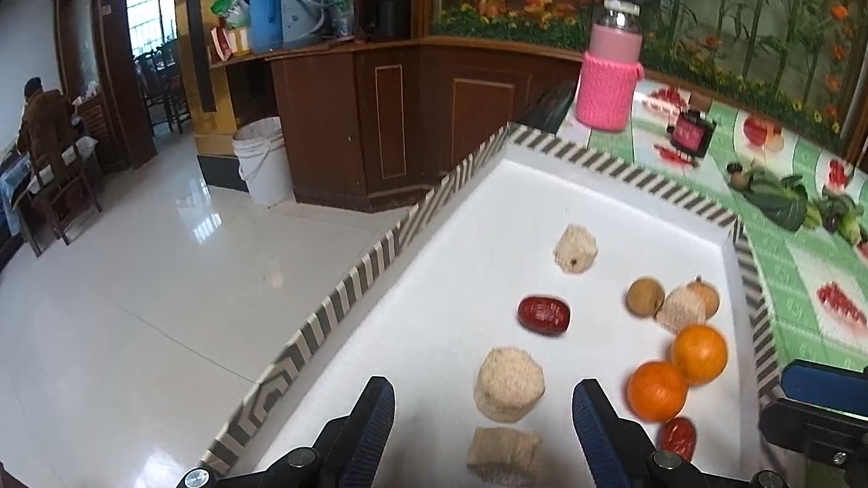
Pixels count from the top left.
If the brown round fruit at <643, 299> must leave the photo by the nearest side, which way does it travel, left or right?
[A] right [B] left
A
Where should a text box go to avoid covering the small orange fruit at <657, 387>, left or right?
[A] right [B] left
B
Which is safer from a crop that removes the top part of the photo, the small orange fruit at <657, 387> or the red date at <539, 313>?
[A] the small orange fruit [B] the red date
A
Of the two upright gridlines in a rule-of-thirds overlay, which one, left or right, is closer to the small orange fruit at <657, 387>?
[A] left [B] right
B
